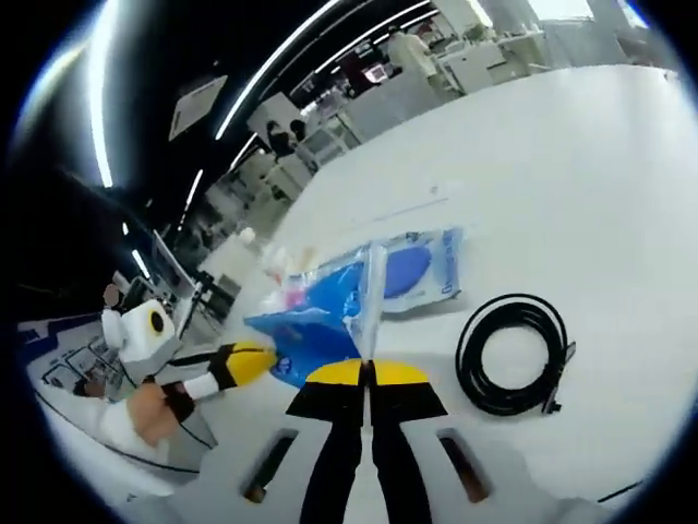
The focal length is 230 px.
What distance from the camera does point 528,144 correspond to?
1.006 feet

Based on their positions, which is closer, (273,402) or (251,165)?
(273,402)

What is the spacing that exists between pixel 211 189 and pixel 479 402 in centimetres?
596.2

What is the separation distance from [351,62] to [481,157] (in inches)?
123.73

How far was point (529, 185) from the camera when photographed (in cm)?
26.3

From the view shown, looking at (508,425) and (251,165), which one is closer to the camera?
(508,425)

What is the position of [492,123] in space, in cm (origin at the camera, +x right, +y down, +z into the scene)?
(31.1, -31.4, 42.2)

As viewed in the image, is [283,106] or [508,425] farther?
[283,106]

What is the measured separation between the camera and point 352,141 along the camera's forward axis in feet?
10.290

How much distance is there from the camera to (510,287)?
0.207 m

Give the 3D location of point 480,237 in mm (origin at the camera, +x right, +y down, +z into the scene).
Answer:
(155, -23, 274)

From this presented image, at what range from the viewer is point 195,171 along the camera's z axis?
415.3cm

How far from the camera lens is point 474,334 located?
196mm

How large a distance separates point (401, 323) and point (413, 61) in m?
2.644

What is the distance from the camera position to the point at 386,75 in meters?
2.503

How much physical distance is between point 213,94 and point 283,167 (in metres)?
1.768

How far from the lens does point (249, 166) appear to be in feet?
15.008
